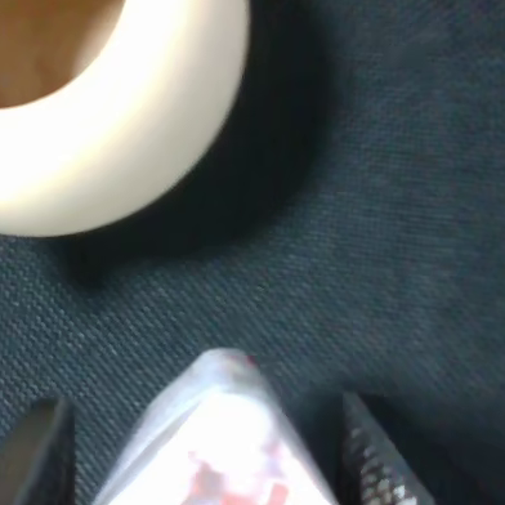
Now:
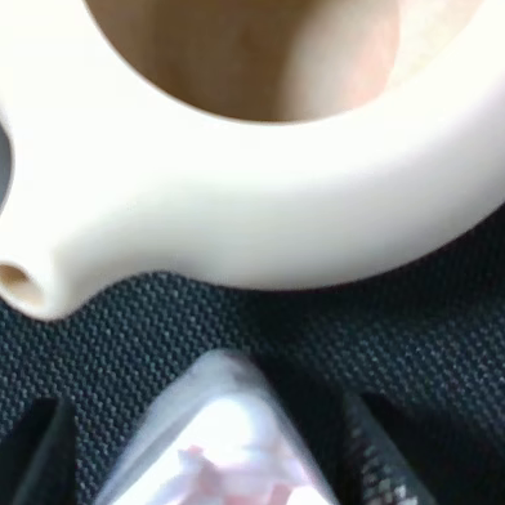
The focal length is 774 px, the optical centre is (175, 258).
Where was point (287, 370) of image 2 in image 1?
[100, 310]
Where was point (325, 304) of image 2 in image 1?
[123, 257]
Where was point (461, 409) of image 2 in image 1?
[230, 324]
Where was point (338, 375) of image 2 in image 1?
[138, 309]
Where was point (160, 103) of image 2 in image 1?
out of view
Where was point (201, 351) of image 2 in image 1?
[34, 302]
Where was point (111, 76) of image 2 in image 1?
out of view
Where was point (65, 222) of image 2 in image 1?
out of view
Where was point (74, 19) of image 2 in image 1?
out of view
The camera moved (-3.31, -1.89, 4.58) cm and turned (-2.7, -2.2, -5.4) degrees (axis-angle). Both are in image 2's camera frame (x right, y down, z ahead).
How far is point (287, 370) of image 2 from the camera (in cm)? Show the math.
In image 1: (100, 310)
Lens distortion: small
Without the rotation = (100, 310) rotated by (2.7, 2.2, 5.4) degrees = (127, 268)
Shift in x = 127 - 287 = -160 px
Pixels from centre = 127 - 175 = -48 px
Depth = (focal length * move right - pixels from centre * move ahead) / shift = (774 * (-3.31) - (-48) * 4.58) / (-160) = (-2561.94 - (-219.84)) / (-160) = -2342.1 / (-160) = 14.6 cm
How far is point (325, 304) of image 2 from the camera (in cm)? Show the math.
In image 1: (123, 257)
Lens distortion: small
Without the rotation = (123, 257) rotated by (2.7, 2.2, 5.4) degrees = (155, 217)
Shift in x = 155 - 325 = -170 px
Pixels from centre = 155 - 175 = -20 px
Depth = (focal length * move right - pixels from centre * move ahead) / shift = (774 * (-3.31) - (-20) * 4.58) / (-170) = (-2561.94 - (-91.6)) / (-170) = -2470.34 / (-170) = 14.5 cm
